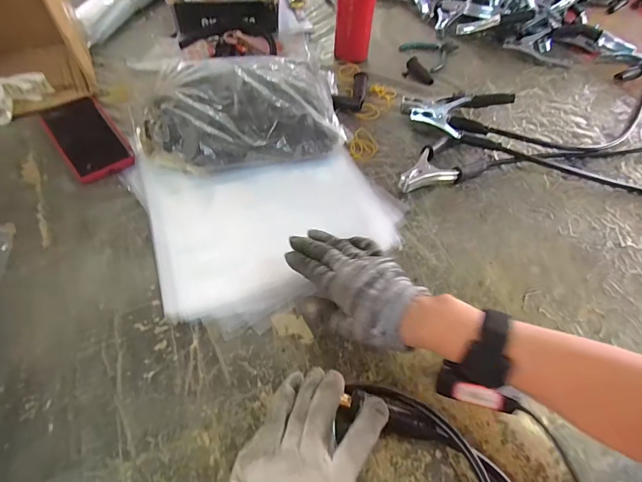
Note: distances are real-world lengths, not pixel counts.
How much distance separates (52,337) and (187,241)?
16.2cm

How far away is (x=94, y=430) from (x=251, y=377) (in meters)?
0.140

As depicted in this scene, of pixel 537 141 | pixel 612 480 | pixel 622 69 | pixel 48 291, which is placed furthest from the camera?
pixel 622 69

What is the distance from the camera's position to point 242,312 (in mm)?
401

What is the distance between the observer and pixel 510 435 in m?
0.338

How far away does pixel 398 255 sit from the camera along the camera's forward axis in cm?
45.0

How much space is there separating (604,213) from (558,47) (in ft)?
1.456

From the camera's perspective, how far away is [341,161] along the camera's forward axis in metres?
0.539

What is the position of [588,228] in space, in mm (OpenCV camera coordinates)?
(365, -17, 485)

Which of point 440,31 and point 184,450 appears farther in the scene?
point 440,31

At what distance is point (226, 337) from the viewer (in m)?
0.386

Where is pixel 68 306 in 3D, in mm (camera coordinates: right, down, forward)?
(-267, 69, 404)

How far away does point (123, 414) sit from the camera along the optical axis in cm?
34.4

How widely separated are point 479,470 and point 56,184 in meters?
0.579

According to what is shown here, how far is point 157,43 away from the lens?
68.8 cm

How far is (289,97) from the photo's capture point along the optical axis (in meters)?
0.503

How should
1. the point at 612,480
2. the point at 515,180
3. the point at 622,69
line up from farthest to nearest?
the point at 622,69, the point at 515,180, the point at 612,480

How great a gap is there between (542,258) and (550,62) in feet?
1.614

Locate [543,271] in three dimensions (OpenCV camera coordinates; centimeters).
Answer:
(27.5, 3.8, 44.3)

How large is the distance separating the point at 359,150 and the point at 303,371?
33.0cm

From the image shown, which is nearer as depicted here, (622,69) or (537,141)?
(537,141)

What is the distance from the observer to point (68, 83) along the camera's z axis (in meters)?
0.604

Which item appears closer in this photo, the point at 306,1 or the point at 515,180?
the point at 515,180
